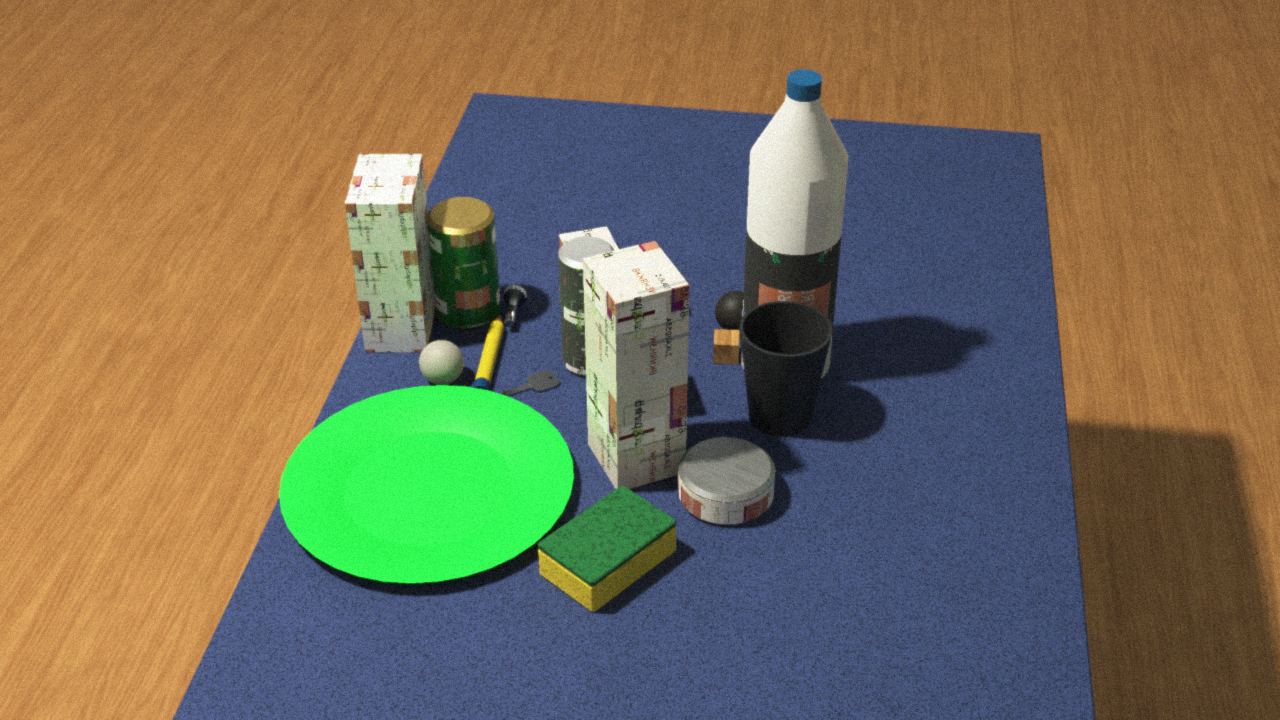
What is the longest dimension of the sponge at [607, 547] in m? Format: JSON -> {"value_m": 0.11}
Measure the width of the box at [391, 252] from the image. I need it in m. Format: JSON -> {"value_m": 0.08}
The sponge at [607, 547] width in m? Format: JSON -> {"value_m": 0.07}
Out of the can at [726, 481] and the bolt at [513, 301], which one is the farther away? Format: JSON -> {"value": "bolt"}
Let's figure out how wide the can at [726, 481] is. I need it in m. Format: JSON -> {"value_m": 0.08}
